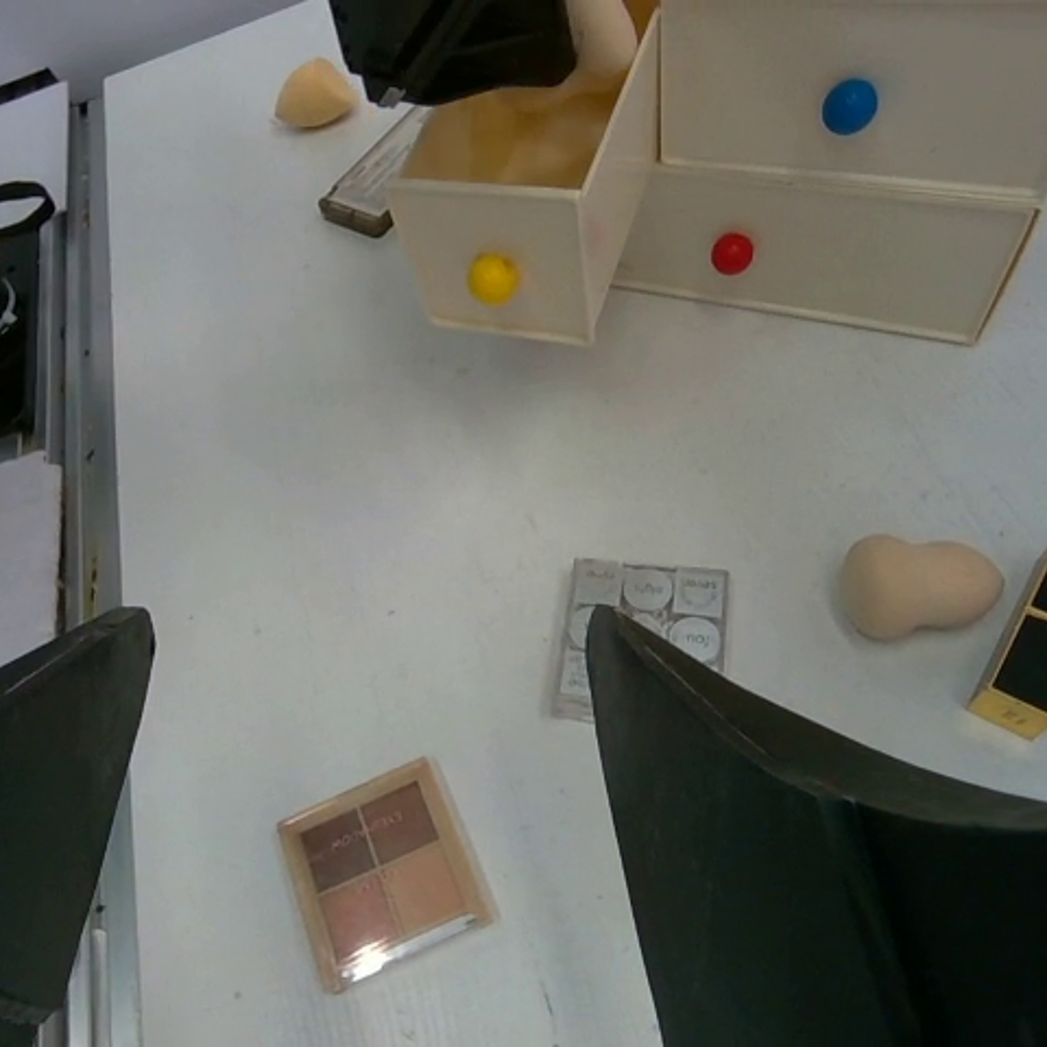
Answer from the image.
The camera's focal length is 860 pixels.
how wide would u say the brown palette at (387,882) is
Report lengths in millimetres. Number only. Answer: 69
Is the blue knob at (851,103) nearer to the camera than the red knob at (731,256), or the other way round? Answer: blue knob
